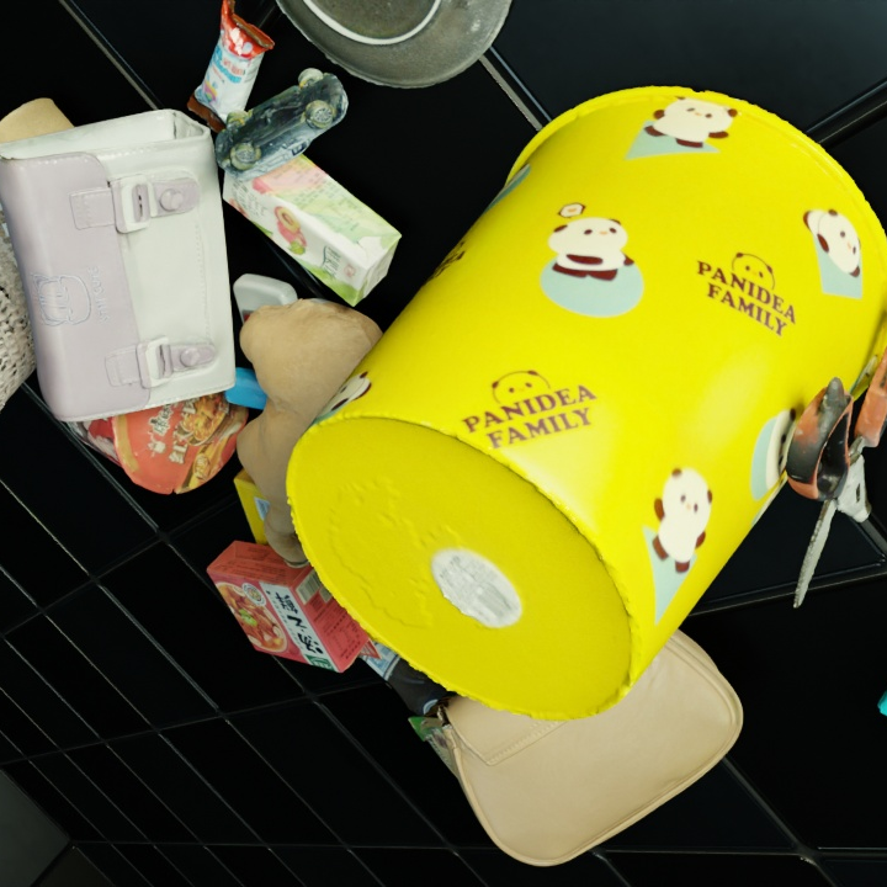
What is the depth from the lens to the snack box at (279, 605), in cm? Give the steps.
Edges: (233, 541), (342, 672)
Real span across the view ≈ 14.9 cm
Span in the image = √((342 - 233)² + (672 - 541)²) = 170 px
Focal length ≈ 1130 px
Depth = focal length × real span / span in the image = 1130 × 14.9 / 170 = 99.0 cm
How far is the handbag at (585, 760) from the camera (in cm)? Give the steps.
Edges: (474, 812), (708, 655)
Real span across the view ≈ 20.7 cm
Span in the image = √((708 - 474)² + (812 - 655)²) = 282 px
Depth = focal length × real span / span in the image = 1130 × 20.7 / 282 = 82.9 cm
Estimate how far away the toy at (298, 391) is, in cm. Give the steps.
Edges: (349, 307), (270, 547)
Real span across the view ≈ 18.7 cm
Span in the image = √((349 - 270)² + (547 - 307)²) = 253 px
Depth = focal length × real span / span in the image = 1130 × 18.7 / 253 = 83.5 cm
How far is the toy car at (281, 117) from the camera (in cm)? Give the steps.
Edges: (216, 162), (343, 88)
Real span across the view ≈ 9.1 cm
Span in the image = √((343 - 216)² + (162 - 88)²) = 147 px
Depth = focal length × real span / span in the image = 1130 × 9.1 / 147 = 70.0 cm
